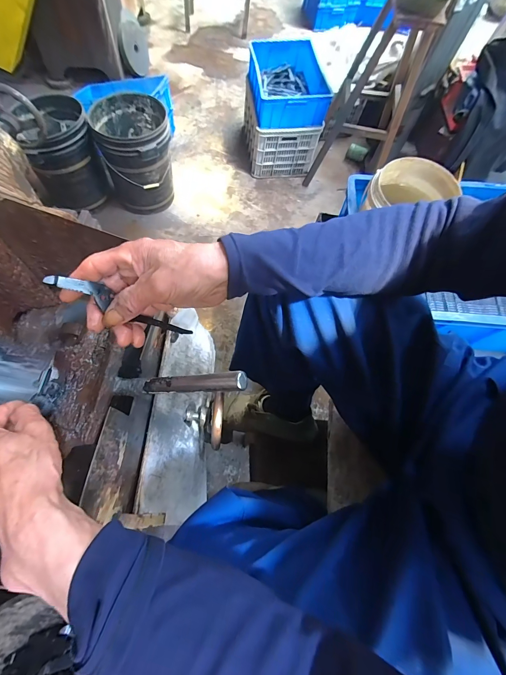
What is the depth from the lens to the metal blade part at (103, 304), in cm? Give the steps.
Edge pixels: (43, 279), (192, 333)
True size across the line of sight ≈ 16.0 cm
Size in the image = √((192 − 43)² + (333 − 279)²) = 158 px
Focal length ≈ 290 px
Distance from the camera = focal length × true size / size in the image = 290 × 16.0 / 158 = 29.4 cm
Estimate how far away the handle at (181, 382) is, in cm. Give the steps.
Edge pixels: (113, 389), (250, 380)
True size across the line of sight ≈ 15.4 cm
Size in the image = √((250 − 113)² + (389 − 380)²) = 137 px
Distance from the camera = focal length × true size / size in the image = 290 × 15.4 / 137 = 32.6 cm
